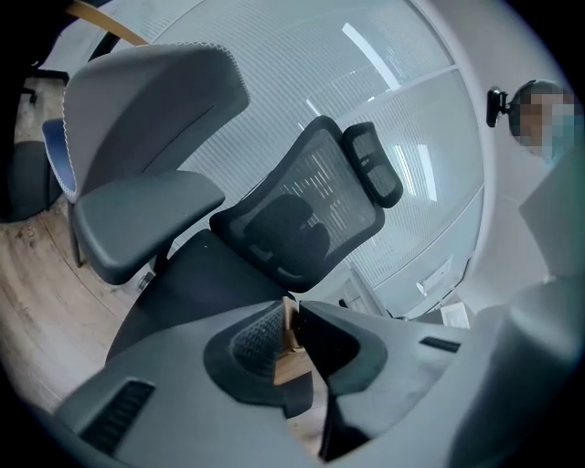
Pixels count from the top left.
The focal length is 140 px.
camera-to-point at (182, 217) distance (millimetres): 132
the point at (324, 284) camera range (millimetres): 868
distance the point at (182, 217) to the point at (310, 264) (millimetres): 475
